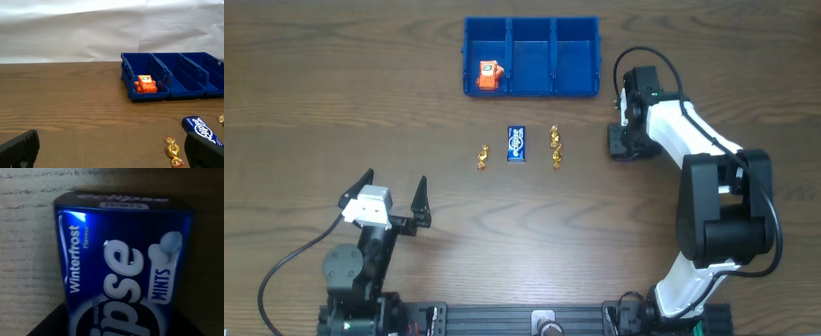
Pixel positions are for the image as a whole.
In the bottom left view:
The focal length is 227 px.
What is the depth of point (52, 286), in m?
0.093
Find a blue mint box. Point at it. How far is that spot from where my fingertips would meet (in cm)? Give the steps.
Where the fingertips would meet: pixel (121, 304), depth ≈ 9.9 cm
Blue mint box: pixel (122, 288), depth ≈ 6.5 cm
Ahead = object depth − fingertip depth = 6.5 − 9.9 = -3.4 cm
Right of the fingertips ≈ 0.0 cm
Down from the fingertips ≈ -1.5 cm
Straight-line distance = √(ahead² + right² + down²) = √((-3.4)² + 0.0² + (-1.5)²) = 3.7 cm
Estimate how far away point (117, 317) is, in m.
0.067
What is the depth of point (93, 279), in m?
0.064
